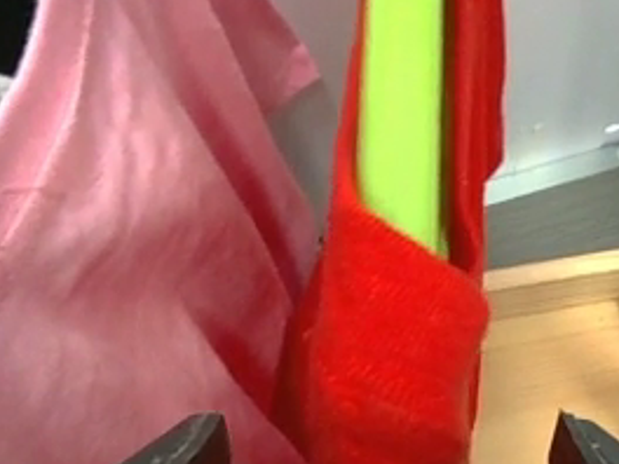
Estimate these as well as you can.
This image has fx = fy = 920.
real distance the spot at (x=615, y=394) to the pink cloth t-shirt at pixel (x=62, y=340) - 0.493m
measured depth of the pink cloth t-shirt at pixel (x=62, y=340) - 0.195m
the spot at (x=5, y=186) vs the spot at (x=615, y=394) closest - the spot at (x=5, y=186)
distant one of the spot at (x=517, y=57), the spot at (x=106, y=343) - the spot at (x=517, y=57)
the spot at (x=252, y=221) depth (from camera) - 0.335m
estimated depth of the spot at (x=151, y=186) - 0.245m
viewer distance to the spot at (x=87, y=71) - 0.232m
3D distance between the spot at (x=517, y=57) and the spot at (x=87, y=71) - 0.452m
